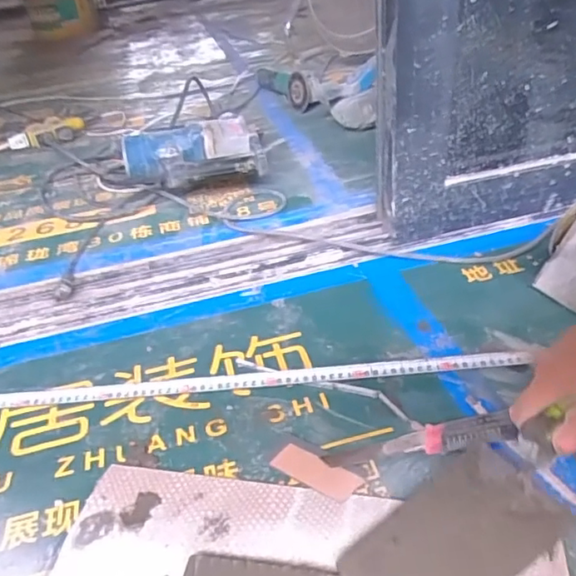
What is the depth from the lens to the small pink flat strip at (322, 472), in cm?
53.1
